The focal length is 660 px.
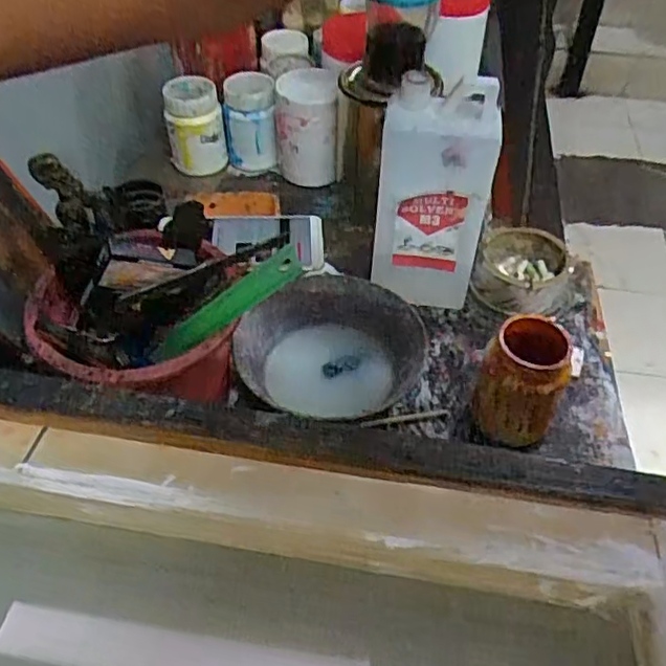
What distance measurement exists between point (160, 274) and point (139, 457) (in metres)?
0.178

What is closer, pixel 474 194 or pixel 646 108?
pixel 474 194

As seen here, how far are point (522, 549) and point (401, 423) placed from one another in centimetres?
26.9

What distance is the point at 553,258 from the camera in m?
0.691

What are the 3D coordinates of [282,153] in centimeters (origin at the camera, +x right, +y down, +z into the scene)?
(-6.2, -22.0, 80.8)

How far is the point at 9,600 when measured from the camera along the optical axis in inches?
11.95

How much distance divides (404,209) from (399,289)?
0.099 m

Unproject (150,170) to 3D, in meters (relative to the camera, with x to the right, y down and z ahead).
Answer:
(-0.258, -0.230, 0.932)

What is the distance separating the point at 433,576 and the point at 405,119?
352 millimetres

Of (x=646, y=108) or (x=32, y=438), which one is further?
(x=646, y=108)

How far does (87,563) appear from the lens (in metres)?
0.317

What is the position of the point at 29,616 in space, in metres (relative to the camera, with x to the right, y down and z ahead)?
(-0.138, 0.129, 0.299)

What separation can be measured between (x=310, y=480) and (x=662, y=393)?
1606 mm

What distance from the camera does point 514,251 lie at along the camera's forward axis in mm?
689

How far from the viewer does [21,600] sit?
0.997 feet

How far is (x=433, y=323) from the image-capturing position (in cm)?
64.9

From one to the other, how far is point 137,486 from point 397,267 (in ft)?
1.273

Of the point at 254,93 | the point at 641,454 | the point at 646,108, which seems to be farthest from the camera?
the point at 646,108

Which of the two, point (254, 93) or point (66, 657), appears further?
point (254, 93)

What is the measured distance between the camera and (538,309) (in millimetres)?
643

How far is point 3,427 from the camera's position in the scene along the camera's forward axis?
322 millimetres

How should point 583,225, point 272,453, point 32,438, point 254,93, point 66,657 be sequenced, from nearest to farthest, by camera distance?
point 66,657, point 32,438, point 272,453, point 254,93, point 583,225

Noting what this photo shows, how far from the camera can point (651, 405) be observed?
1660 mm
